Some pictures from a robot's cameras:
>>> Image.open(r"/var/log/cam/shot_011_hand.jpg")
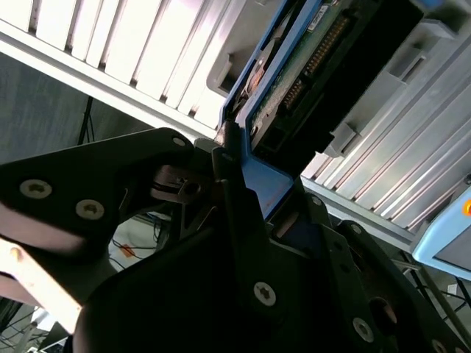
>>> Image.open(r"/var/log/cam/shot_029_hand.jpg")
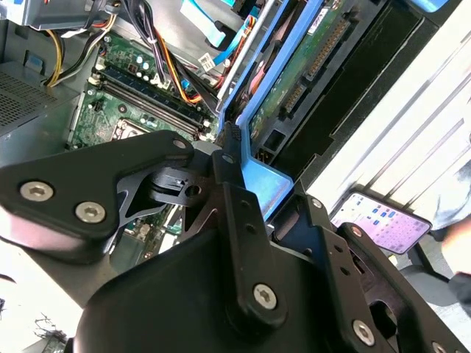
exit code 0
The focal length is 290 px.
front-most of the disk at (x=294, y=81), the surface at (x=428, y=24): The disk at (x=294, y=81)
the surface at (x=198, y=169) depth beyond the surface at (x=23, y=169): 4 centimetres
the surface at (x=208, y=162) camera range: 11 centimetres
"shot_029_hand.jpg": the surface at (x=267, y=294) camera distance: 6 centimetres
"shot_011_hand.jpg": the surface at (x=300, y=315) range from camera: 7 centimetres
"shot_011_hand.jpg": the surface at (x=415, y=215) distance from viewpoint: 46 centimetres
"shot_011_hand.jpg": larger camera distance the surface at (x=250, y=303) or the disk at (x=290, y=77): The disk at (x=290, y=77)
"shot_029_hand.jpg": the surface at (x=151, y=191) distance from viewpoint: 10 centimetres
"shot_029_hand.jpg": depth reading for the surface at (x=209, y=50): 36 centimetres
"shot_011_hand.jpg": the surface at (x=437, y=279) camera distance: 174 centimetres
